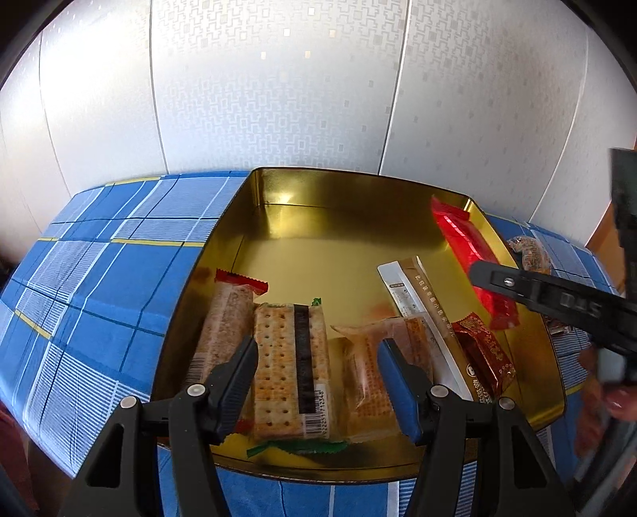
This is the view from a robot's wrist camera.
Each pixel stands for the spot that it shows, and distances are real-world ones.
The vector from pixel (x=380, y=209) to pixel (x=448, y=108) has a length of 0.219 m.
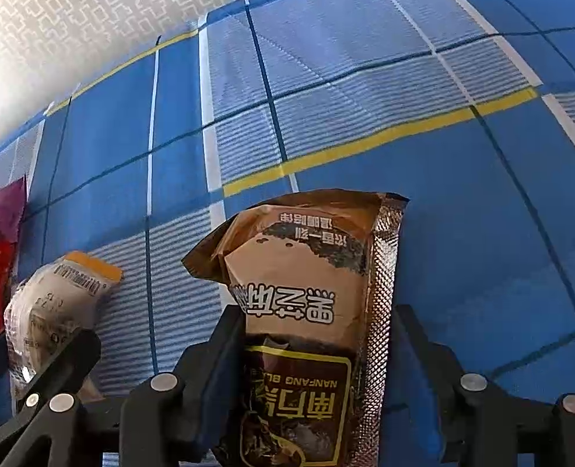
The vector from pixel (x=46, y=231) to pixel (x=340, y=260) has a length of 0.204 m.
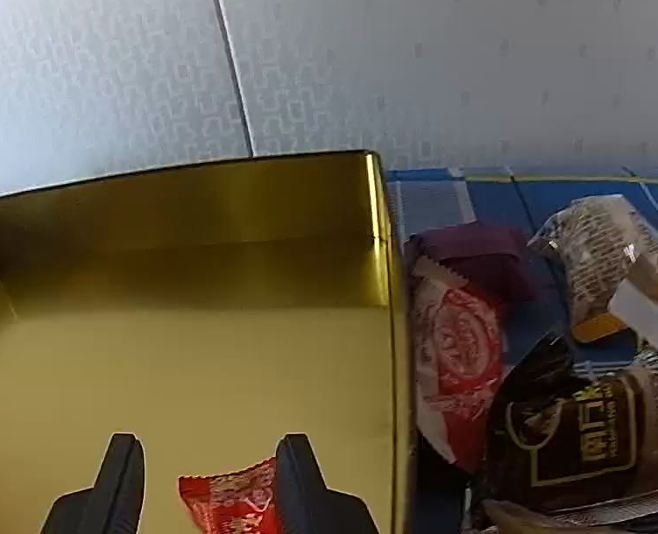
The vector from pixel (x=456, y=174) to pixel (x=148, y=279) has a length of 0.208 m.
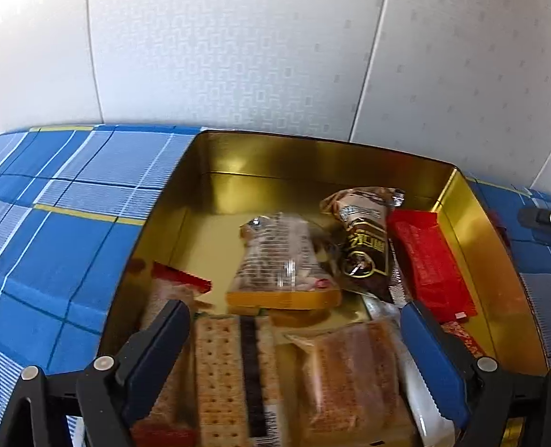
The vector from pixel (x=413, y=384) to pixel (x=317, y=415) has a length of 0.066 m.
